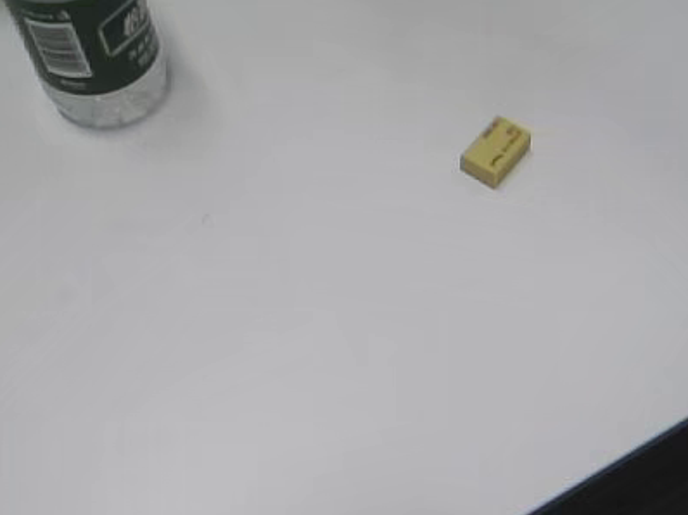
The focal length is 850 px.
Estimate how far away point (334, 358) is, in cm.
36.0
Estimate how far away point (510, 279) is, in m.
0.382
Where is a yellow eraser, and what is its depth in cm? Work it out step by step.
Pixel: (502, 144)
Edge pixels: (474, 177), (516, 127)
Apparent span = √((516 - 474)² + (177 - 127)²) = 65 px
Real span ≈ 3.2 cm
Distance = focal length × real span / apparent span = 850 × 3.2 / 65 = 41.8 cm
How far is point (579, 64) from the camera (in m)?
0.444
